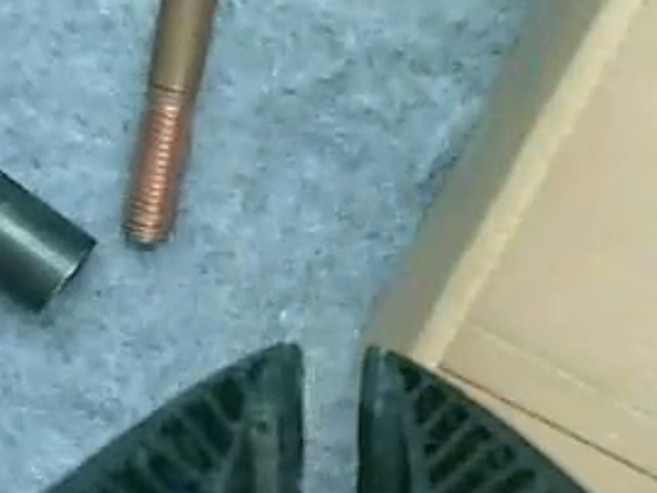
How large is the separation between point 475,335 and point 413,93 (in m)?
0.049

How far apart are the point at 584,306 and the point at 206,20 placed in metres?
0.090

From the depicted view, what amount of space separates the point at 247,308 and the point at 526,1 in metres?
0.079

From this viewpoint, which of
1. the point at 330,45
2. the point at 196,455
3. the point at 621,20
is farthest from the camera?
the point at 330,45

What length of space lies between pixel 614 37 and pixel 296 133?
73mm

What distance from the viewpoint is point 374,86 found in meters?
0.205

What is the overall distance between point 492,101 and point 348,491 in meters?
0.083

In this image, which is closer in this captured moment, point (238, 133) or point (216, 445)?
point (216, 445)

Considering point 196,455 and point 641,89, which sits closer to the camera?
point 196,455

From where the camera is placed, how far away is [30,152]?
0.208m

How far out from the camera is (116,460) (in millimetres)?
105

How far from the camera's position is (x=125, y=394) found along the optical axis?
0.718 ft

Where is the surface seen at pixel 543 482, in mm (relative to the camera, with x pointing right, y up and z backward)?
(20, -22, -104)

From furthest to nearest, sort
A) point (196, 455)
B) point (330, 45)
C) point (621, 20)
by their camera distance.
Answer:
point (330, 45) → point (621, 20) → point (196, 455)

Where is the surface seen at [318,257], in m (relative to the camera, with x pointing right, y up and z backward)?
(-0.002, -0.002, -0.212)

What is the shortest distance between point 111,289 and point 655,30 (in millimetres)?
114

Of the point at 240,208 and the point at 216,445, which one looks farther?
the point at 240,208

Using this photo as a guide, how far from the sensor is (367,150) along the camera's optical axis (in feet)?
0.680

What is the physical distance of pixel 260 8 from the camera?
0.661 ft

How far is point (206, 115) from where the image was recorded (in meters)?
0.206

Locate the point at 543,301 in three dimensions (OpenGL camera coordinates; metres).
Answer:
(0.042, -0.011, -0.213)

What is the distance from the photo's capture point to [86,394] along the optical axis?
0.718ft

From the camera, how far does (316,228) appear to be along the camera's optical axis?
0.692 feet
